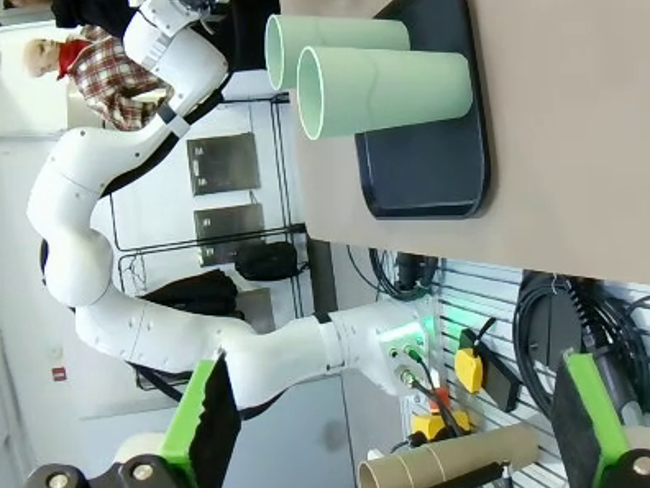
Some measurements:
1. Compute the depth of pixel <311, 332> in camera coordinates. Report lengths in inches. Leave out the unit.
42.0
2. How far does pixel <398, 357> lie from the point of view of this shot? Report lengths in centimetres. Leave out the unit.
105.7
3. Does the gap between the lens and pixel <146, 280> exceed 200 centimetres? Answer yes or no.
Yes.
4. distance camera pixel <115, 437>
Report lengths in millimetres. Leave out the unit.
4291
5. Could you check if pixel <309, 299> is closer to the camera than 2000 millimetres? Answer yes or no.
No.
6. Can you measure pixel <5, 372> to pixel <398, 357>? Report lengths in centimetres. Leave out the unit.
389.4
